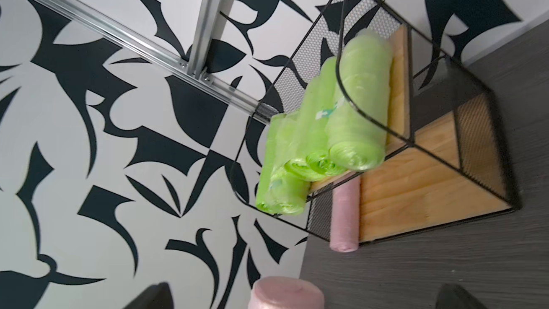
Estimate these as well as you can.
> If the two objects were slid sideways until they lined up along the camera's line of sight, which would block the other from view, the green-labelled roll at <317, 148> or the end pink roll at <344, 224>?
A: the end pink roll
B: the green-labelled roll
B
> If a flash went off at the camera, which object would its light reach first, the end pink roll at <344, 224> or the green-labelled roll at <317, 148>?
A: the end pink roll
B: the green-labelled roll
B
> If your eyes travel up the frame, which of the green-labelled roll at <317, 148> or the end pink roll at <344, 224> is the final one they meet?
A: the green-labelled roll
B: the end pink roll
A
